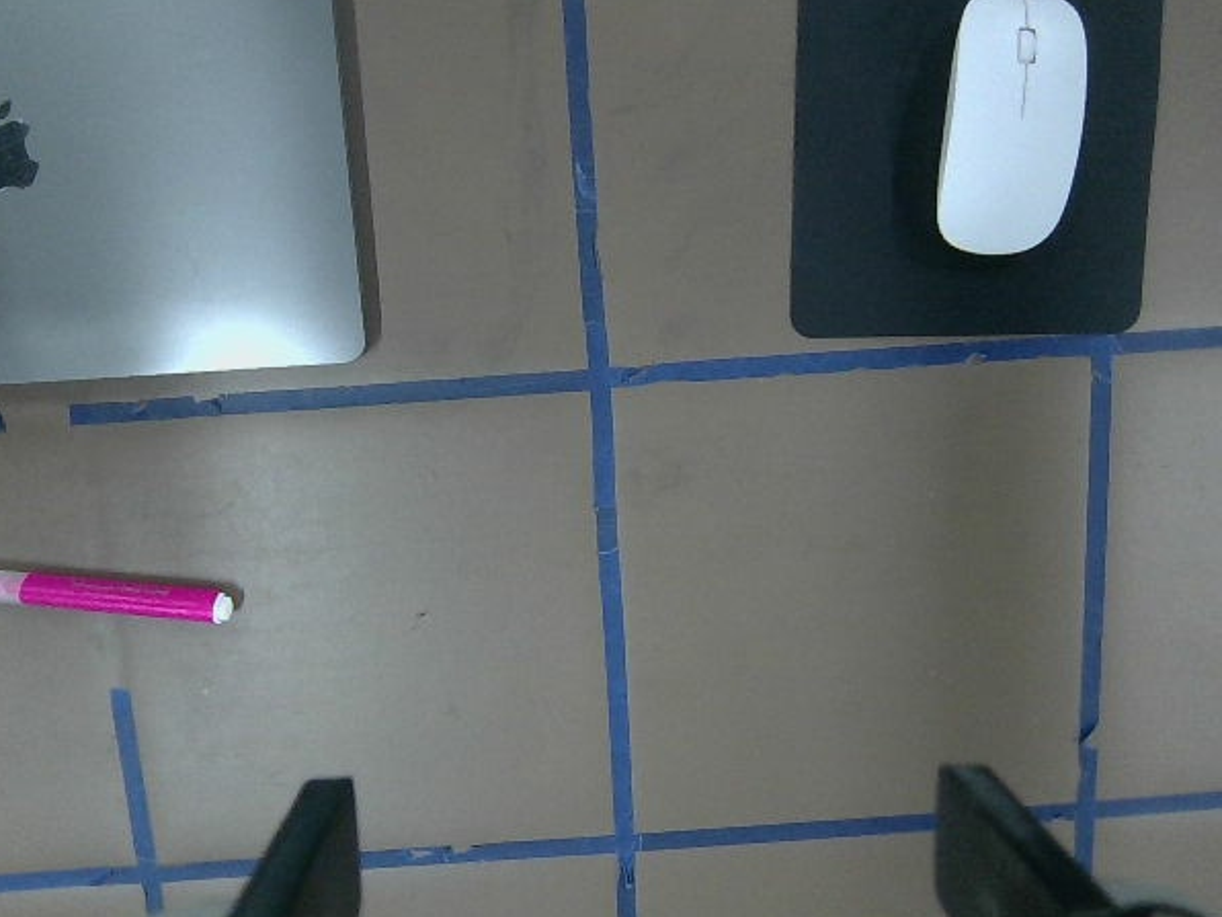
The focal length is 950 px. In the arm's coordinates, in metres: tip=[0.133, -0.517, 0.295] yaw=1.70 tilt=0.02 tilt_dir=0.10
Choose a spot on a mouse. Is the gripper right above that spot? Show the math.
Mouse: at (1013, 111)
Where the gripper would land: (598, 500)
Error right in the picture ≈ 0.181 m
Error up in the picture ≈ 0.173 m
Picture right, in the arm's axes = (cos(yaw), sin(yaw)) = (cos(1.70), sin(1.70)) = (-0.129, 0.992)
Picture up, in the arm's axes = (-sin(yaw), cos(yaw)) = (-0.992, -0.129)
Move = error right × picture right + error up × picture up = 0.181 × (-0.129, 0.992) + 0.173 × (-0.992, -0.129) = (-0.195, 0.157) m
Goal = tip + move = (0.133, -0.517) + (-0.195, 0.157) = (-0.062, -0.360) m
Length of the move = √((-0.195)² + 0.157²) = 0.250 m
Lined up (within 0.02 m)? 0.250 ≥ 0.02, so no
